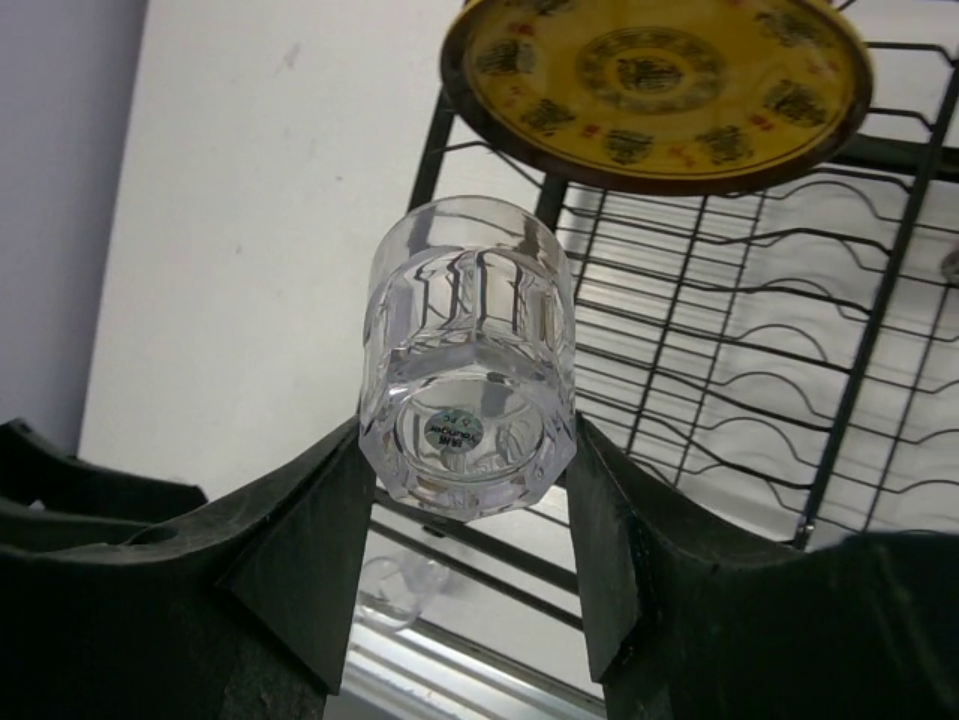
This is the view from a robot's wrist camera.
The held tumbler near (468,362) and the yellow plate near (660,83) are 16.0 cm apart.
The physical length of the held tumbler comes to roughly 8.2 cm.
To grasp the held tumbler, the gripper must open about 5.0 cm.
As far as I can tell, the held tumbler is 12.3 cm from the camera.
